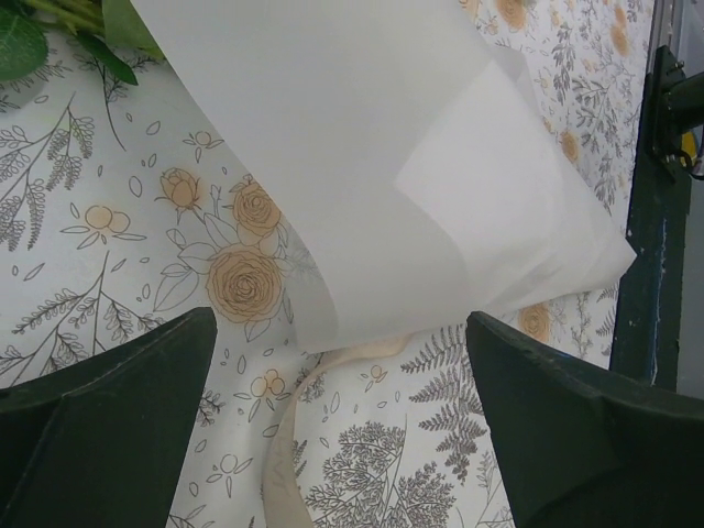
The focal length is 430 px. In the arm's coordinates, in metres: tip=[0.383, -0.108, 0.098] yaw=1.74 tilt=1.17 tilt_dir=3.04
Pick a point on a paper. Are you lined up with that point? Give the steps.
Paper: pixel (385, 127)
Spot straight below the gripper: (254, 332)
Offset right in the picture ~ 0.021 m
Offset up in the picture ~ 0.081 m
Picture right, in the arm's axes = (cos(yaw), sin(yaw)) = (cos(1.74), sin(1.74)) = (-0.168, 0.986)
Picture up, in the arm's axes = (-sin(yaw), cos(yaw)) = (-0.986, -0.168)
Move = offset right * picture right + offset up * picture up = 0.021 * (-0.168, 0.986) + 0.081 * (-0.986, -0.168) = (-0.083, 0.007) m
Target = tip + move = (0.383, -0.108) + (-0.083, 0.007) = (0.300, -0.101) m
Distance to move = sqrt((-0.083)**2 + 0.007**2) = 0.083 m
Lined up (within 0.02 m)? 0.083 >= 0.02, so no
